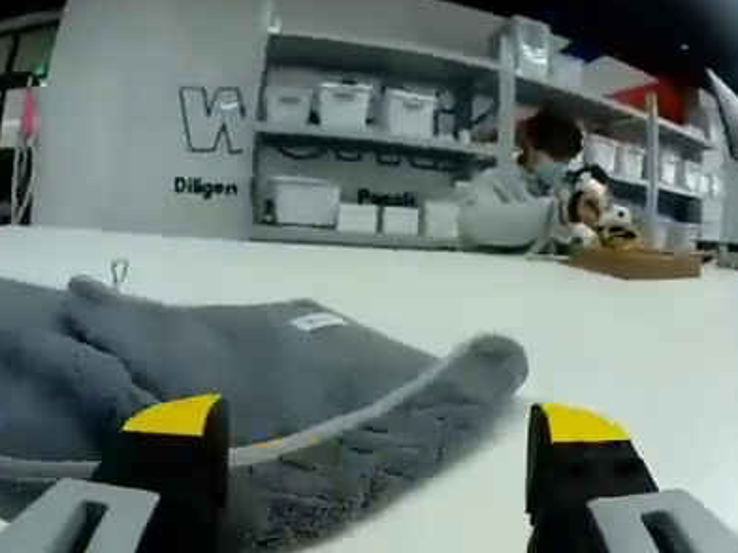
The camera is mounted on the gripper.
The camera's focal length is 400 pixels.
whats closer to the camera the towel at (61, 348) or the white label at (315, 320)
the towel
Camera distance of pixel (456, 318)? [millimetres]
464 millimetres
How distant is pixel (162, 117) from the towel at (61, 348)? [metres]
2.750 metres
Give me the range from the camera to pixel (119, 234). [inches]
35.6 inches
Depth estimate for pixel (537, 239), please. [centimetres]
115.1 centimetres
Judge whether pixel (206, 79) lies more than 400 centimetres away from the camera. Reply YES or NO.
NO
